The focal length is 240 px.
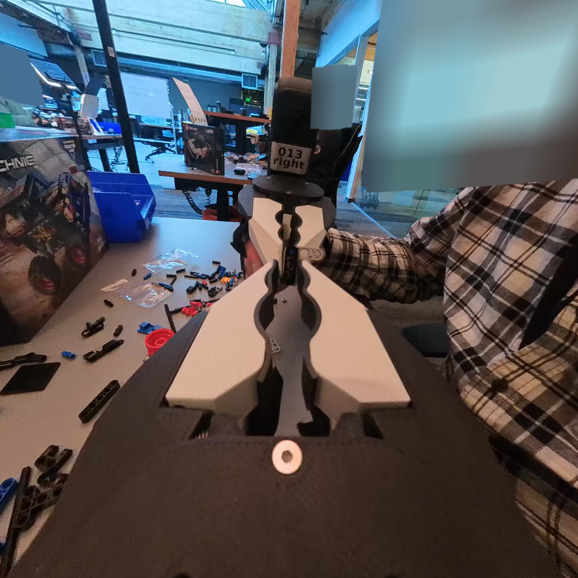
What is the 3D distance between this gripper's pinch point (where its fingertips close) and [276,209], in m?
0.075

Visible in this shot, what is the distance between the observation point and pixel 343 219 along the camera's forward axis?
3.252 m

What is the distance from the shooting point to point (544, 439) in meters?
0.195

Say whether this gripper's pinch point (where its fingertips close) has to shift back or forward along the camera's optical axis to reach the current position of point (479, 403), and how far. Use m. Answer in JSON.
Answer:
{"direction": "forward", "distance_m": 0.076}

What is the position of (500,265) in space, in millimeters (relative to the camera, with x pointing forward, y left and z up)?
(267, -233, 25)

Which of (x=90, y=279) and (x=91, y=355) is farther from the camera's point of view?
(x=90, y=279)

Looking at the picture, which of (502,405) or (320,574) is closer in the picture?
(320,574)

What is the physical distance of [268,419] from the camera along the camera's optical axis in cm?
22.8

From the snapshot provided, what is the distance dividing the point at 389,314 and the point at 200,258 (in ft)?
4.761

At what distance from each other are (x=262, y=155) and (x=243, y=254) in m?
2.711

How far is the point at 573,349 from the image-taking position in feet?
0.648

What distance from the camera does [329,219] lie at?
0.686ft

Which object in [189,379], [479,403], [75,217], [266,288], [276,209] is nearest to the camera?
[189,379]

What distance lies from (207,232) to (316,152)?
1.469 meters

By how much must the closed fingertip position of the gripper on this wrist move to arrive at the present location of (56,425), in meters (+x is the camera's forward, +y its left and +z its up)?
(0.055, 0.198, -0.131)

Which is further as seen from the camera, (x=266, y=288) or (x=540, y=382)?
(x=540, y=382)

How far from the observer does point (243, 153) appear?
2607 millimetres

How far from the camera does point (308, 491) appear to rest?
0.044 meters

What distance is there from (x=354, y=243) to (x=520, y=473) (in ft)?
0.980

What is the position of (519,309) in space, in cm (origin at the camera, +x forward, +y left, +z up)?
(24.1, -22.9, -2.1)

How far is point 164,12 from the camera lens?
455.7 centimetres

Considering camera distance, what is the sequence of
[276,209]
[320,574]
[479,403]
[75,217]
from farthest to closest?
[75,217] → [479,403] → [276,209] → [320,574]

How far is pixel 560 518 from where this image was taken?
0.192 m

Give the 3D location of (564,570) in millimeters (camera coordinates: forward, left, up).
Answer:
(198, -224, -229)

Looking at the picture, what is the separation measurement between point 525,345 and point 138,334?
0.412 meters

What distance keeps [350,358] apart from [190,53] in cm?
711.9

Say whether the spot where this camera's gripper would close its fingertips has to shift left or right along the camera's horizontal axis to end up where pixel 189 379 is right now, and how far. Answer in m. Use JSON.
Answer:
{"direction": "left", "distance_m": 0.028}
